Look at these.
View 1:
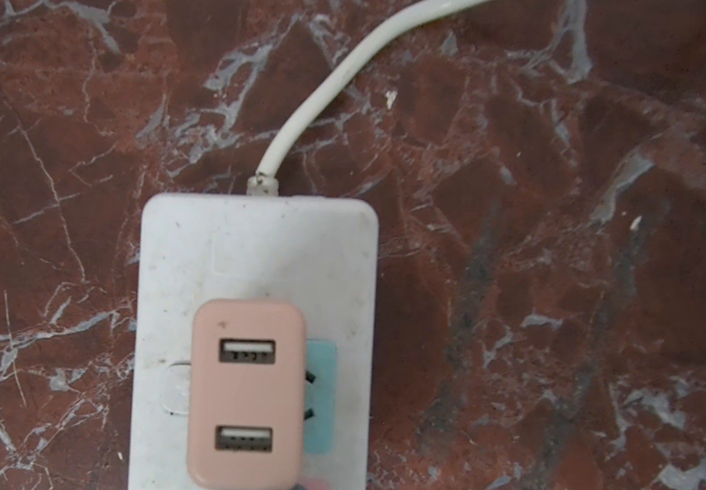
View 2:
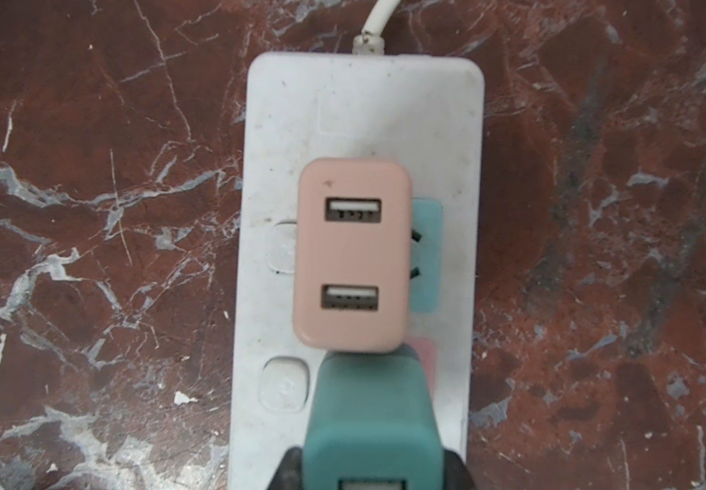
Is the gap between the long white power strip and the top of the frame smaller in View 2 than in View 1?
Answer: yes
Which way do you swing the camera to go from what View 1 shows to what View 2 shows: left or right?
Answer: left
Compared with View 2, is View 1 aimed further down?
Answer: no
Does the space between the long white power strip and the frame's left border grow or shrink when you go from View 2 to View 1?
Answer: shrink
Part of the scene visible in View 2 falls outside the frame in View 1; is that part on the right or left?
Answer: left
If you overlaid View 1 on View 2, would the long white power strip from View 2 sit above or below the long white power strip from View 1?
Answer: above
